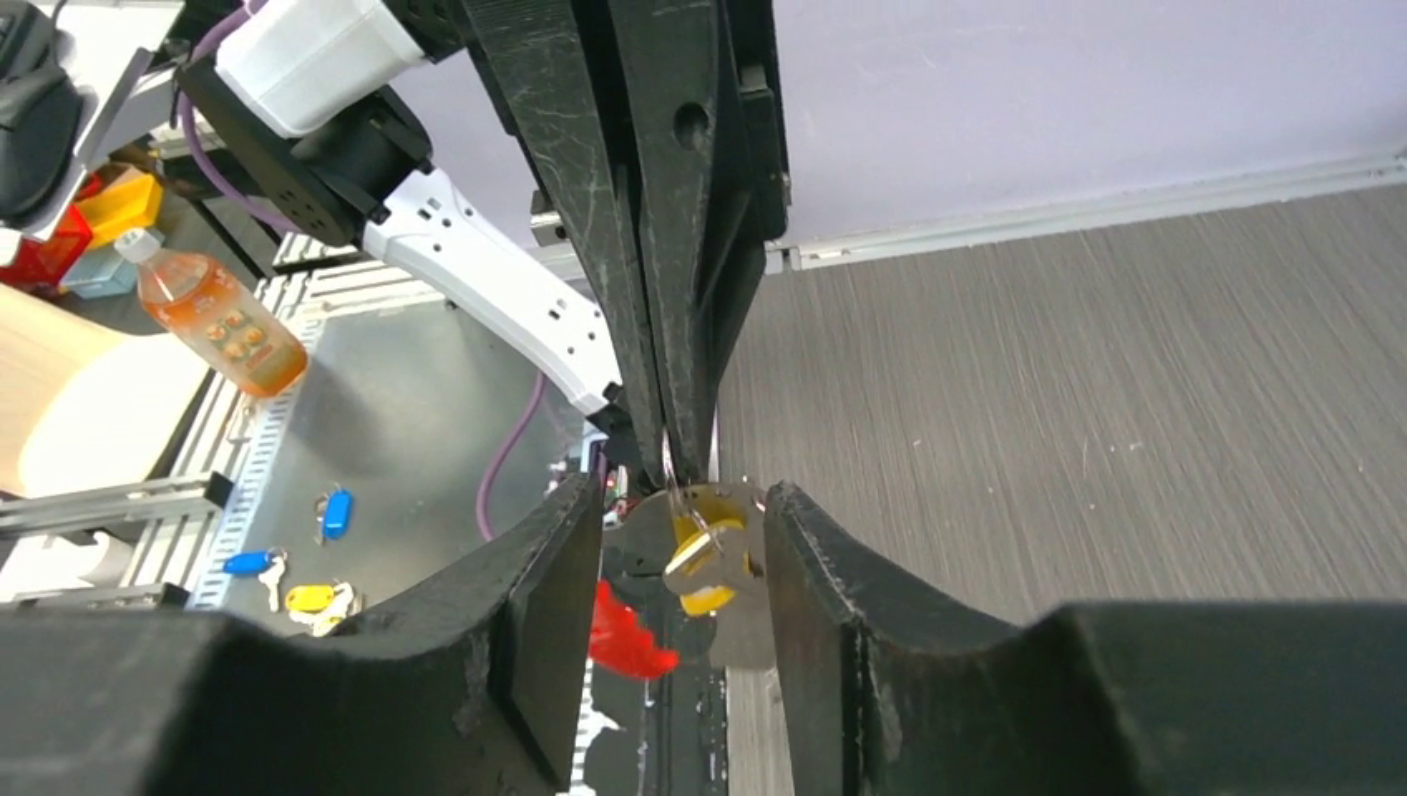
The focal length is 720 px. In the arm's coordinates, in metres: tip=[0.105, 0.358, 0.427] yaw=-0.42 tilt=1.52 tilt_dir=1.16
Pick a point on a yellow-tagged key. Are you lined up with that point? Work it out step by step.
Yellow-tagged key: at (704, 556)
Where the gripper would land, going straight down: (700, 548)
Gap right in the picture ≈ 0.000 m
Gap up in the picture ≈ -0.001 m
Picture right, in the arm's axes = (cos(yaw), sin(yaw)) = (cos(-0.42), sin(-0.42)) = (0.913, -0.408)
Picture up, in the arm's axes = (-sin(yaw), cos(yaw)) = (0.408, 0.913)
Move = gap right * picture right + gap up * picture up = 0.000 * (0.913, -0.408) + (-0.001) * (0.408, 0.913) = (0.000, -0.001) m
Goal = tip + move = (0.105, 0.358) + (0.000, -0.001) = (0.105, 0.357) m
Length of the move = sqrt(0.000^2 + (-0.001)^2) = 0.001 m
Lined up (within 0.02 m)? 0.001 < 0.02, so yes
